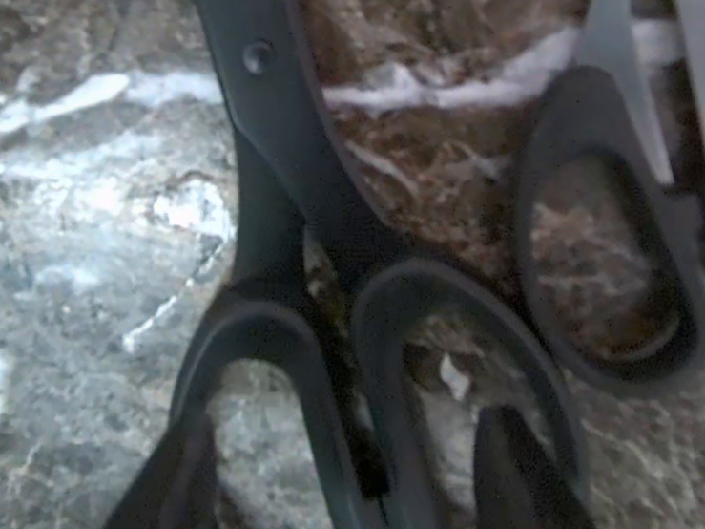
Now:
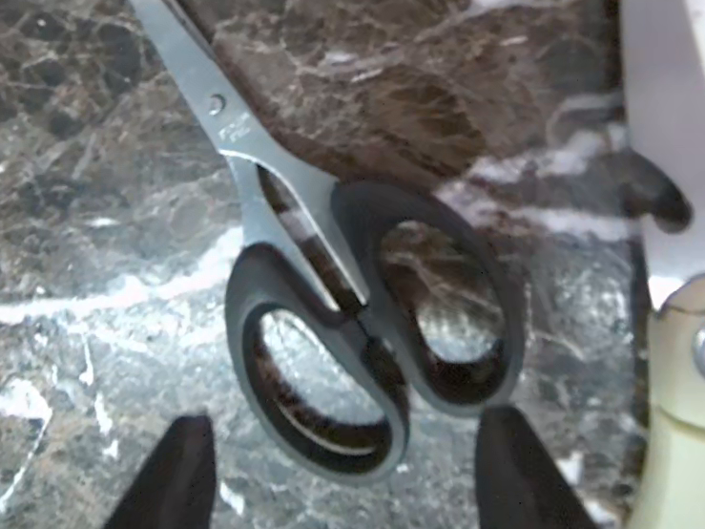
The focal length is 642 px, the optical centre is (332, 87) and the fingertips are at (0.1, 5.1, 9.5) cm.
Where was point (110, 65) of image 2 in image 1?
out of view
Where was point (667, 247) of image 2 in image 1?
out of view
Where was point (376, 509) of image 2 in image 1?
[635, 417]
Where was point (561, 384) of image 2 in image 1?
out of view
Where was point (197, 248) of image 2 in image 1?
[510, 47]
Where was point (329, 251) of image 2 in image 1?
[694, 87]
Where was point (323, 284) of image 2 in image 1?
[664, 139]
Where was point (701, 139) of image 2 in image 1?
out of view
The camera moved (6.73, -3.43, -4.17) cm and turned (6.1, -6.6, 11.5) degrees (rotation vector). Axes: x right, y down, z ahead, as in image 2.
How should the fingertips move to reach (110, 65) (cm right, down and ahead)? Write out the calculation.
Match in image 1: out of view, so can't triangulate
Estimated depth ≈ 13.4 cm
Right of the camera = (x - centre x) · depth / focal length = (110 - 332) · 13.4 / 642 = -4.6 cm
Down from the camera = (y - centre y) · depth / focal length = (65 - 87) · 13.4 / 642 = -0.5 cm
From the fingertips = (right, down, depth) - fingertips = (-4.6, -0.5, 13.4) - (0.1, 5.1, 9.5) = (-4.7, -5.6, 3.9) cm
Between the fingers? no
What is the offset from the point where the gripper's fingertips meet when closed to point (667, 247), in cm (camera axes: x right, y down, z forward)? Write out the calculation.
Match in image 1: out of view, so can't triangulate
Estimated depth ≈ 11.8 cm
Right of the camera ≈ 6.2 cm
Down from the camera ≈ 2.7 cm
From the fingertips = (right, down, depth) - fingertips = (6.2, 2.7, 11.8) - (0.1, 5.1, 9.5) = (6.1, -2.4, 2.3) cm
Between the fingers? no
